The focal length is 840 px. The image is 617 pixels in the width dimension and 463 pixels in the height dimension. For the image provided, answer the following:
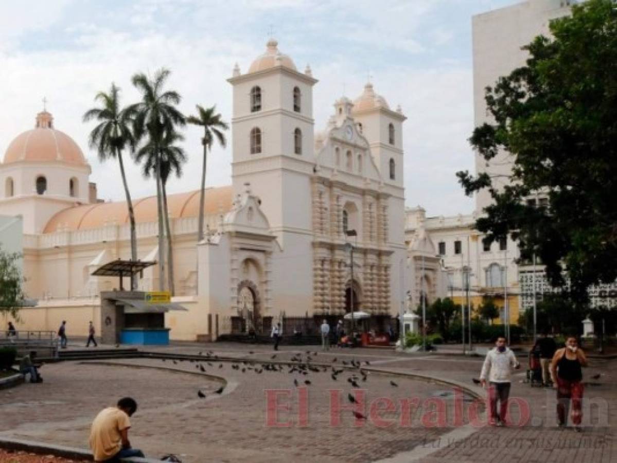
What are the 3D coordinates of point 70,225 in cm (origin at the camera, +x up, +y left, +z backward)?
(50, 1863, -6606)

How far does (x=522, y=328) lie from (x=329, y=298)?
1324cm

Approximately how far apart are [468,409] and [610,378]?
843cm

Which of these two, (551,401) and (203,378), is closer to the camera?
(551,401)

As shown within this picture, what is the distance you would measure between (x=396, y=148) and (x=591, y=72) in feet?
160

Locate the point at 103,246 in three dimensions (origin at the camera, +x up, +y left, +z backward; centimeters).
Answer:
(-109, 1471, -6069)

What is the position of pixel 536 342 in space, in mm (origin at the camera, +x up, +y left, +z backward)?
(-2662, -5459, -20188)

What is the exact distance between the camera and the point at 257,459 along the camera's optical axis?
10492mm

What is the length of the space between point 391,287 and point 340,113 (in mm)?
13604

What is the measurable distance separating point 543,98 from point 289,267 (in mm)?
28365

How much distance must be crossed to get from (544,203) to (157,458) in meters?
24.5

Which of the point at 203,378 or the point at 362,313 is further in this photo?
the point at 362,313

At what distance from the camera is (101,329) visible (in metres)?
43.9

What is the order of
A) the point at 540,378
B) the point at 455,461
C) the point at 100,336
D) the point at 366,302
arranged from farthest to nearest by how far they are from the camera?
the point at 366,302
the point at 100,336
the point at 540,378
the point at 455,461

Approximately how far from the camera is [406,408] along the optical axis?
16094mm

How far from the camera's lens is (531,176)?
21.8m

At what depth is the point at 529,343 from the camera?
4825 cm

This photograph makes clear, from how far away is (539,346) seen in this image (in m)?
19.7

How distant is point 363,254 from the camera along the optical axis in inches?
2416

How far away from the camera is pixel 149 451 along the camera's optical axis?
1112 cm

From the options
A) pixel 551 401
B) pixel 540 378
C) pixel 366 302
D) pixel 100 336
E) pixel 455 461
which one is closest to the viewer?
pixel 455 461

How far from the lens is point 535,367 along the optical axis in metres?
20.2

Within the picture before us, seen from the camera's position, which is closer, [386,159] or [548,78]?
[548,78]
